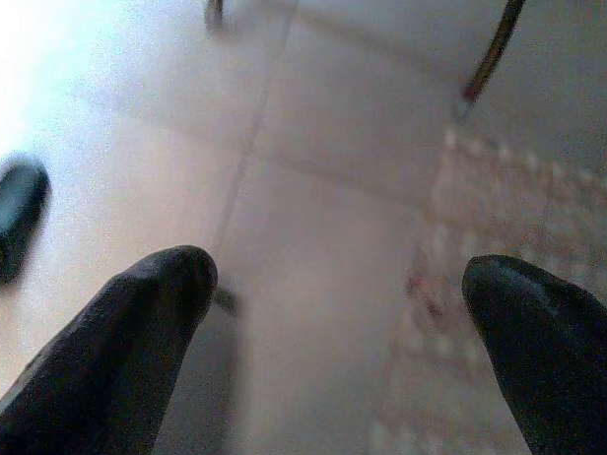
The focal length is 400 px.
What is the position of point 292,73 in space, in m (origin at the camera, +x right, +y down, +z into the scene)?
(-0.018, -0.242, 0.619)

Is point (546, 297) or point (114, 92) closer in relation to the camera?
point (546, 297)

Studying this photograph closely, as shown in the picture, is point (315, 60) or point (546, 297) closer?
point (546, 297)

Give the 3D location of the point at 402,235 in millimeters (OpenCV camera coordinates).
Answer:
(163, 14, 654)

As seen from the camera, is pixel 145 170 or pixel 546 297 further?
pixel 145 170

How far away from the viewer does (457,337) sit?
2.196 feet

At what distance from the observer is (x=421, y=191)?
0.656 m

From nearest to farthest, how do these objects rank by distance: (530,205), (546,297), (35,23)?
(546,297), (35,23), (530,205)

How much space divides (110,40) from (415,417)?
77.0 centimetres

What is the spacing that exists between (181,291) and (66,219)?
0.595 metres

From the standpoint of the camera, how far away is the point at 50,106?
0.578m

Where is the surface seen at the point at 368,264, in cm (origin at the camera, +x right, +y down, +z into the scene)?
(10.5, 6.1, 64.7)

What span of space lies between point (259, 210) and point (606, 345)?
57.0cm

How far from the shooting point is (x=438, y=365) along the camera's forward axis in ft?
2.187

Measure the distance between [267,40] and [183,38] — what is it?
127mm

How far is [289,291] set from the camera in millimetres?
628

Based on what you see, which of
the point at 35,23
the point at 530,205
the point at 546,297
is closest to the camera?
the point at 546,297

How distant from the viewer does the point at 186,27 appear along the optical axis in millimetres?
595

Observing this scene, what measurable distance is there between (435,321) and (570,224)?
0.977 ft

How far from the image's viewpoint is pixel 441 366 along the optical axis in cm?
66.7

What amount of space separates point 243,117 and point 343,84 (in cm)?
16.8

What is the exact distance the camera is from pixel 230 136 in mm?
611

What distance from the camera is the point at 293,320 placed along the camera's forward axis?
0.630 m
